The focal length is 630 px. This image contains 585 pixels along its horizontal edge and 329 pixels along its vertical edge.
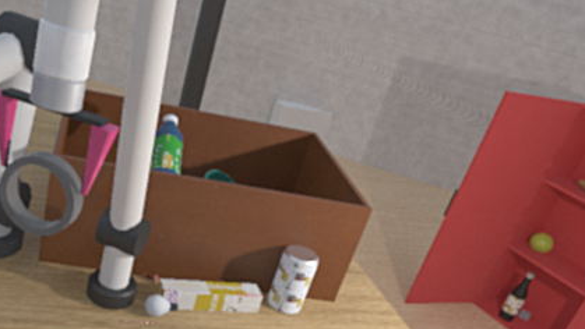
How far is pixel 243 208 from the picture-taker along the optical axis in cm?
115.8

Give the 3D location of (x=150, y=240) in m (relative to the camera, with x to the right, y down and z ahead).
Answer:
(-0.265, 0.141, 1.139)

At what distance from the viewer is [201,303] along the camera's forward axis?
43.99 inches

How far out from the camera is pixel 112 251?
1016 millimetres

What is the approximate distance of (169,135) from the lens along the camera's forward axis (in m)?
1.264

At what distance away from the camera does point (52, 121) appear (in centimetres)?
173.0

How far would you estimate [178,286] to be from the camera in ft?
3.623

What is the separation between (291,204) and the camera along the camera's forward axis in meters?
1.178

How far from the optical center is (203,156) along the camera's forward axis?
1520 millimetres

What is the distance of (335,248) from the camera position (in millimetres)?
1243

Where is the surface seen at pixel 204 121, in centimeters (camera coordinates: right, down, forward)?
(-20.9, -10.0, 148.4)
